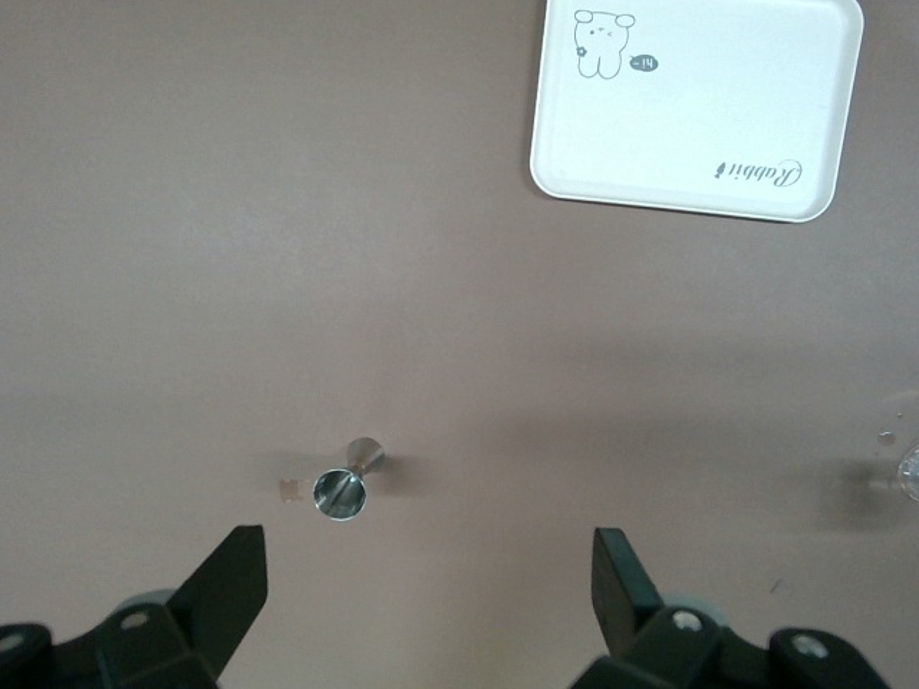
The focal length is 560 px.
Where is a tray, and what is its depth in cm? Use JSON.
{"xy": [704, 106], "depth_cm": 55.4}
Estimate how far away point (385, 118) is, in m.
0.561
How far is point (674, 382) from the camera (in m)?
0.592
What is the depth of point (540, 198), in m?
0.570
